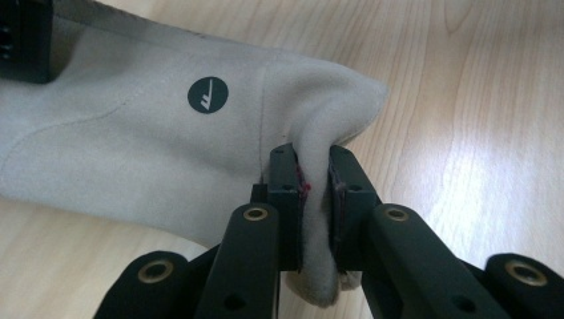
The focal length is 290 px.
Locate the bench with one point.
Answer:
[479,100]

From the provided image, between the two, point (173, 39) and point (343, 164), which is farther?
point (173, 39)

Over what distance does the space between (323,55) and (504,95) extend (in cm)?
10.2

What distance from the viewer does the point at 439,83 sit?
16.2 cm

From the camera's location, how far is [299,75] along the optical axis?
0.13 metres

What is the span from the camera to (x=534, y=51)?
159 millimetres

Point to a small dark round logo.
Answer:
(206, 95)

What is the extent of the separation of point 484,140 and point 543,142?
2.6 cm

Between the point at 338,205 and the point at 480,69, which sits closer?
the point at 338,205

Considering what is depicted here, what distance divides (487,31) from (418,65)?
1.80 inches

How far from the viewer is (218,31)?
0.671 ft

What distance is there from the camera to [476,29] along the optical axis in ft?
0.55

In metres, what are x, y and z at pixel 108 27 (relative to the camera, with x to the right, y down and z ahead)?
(-0.098, -0.075, 0.161)

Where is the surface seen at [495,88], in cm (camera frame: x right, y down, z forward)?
(11.5, -3.9, 15.5)

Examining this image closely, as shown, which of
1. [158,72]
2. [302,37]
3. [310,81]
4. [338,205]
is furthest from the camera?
[302,37]

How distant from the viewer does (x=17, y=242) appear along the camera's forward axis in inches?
6.76

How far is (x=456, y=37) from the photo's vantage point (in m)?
0.17

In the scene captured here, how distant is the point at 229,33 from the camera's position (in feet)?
0.66

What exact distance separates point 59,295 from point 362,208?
6.85 inches

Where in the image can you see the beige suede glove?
(133, 153)
